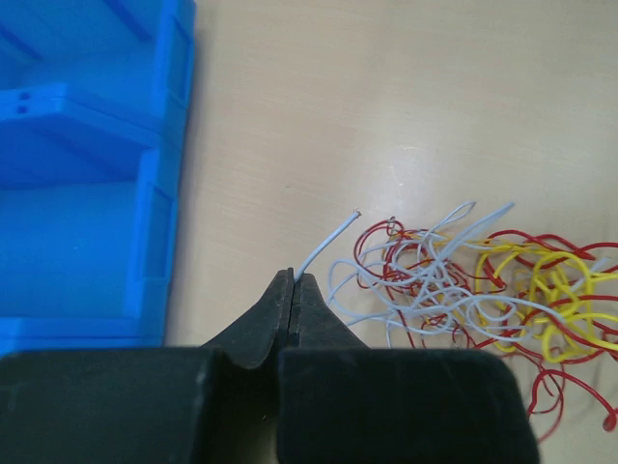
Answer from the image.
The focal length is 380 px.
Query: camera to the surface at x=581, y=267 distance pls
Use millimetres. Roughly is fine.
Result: 238 mm
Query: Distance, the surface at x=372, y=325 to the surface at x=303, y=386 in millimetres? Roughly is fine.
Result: 255 mm
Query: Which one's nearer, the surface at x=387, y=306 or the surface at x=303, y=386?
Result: The surface at x=303, y=386
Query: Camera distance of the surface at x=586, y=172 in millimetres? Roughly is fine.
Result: 270 mm
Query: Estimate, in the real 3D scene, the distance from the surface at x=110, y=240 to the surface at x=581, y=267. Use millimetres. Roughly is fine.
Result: 374 mm
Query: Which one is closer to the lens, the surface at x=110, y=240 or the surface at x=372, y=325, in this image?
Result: The surface at x=372, y=325
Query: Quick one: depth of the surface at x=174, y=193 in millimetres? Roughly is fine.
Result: 314 mm
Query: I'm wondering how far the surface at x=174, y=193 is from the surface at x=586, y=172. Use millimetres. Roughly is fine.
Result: 316 mm
